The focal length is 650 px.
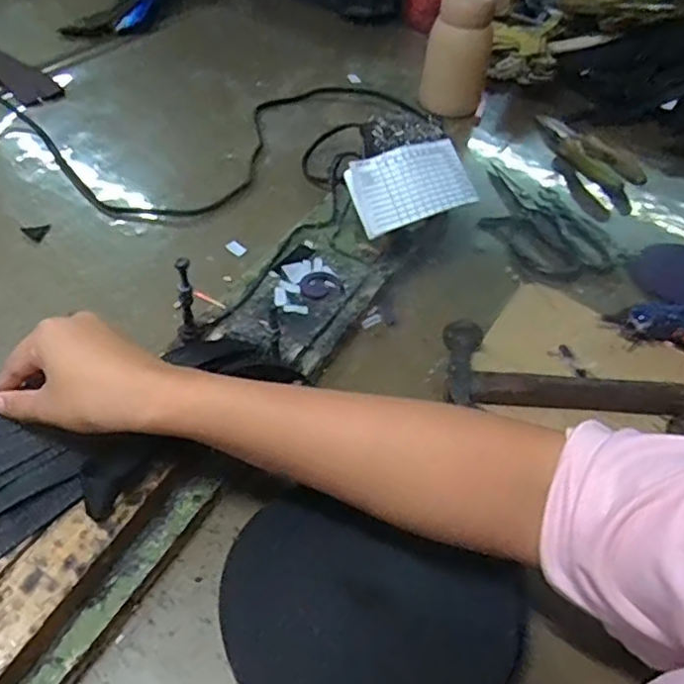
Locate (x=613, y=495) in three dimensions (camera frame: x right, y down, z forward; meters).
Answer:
(0.123, 0.069, 0.298)

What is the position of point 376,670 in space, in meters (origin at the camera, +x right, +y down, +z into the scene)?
(0.019, 0.184, 0.366)

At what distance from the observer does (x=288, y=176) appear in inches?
27.13

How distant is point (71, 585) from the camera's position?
355 mm

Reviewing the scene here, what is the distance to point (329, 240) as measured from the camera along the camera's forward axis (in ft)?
1.982

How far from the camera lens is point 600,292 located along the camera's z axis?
2.019 ft

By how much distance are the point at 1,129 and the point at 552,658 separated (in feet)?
2.469

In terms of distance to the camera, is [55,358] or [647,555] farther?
[55,358]

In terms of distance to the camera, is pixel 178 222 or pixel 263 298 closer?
pixel 263 298

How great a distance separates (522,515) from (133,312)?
0.368 m

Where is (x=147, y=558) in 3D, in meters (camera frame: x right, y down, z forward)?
(-0.118, 0.132, 0.392)

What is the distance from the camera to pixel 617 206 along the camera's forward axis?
2.370ft

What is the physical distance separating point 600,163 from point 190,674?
665 millimetres

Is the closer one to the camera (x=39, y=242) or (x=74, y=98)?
(x=39, y=242)

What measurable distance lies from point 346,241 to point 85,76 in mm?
473

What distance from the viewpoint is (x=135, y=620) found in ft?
1.261

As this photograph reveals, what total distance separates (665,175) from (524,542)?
1.947 ft

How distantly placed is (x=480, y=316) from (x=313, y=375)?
0.173 m

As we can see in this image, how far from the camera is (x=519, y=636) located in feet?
1.284

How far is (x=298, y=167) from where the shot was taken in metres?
0.698

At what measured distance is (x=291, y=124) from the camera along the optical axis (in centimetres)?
76.8

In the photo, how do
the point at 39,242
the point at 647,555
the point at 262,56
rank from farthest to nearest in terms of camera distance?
the point at 262,56 → the point at 39,242 → the point at 647,555

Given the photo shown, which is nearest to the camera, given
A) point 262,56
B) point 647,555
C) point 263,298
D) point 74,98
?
point 647,555
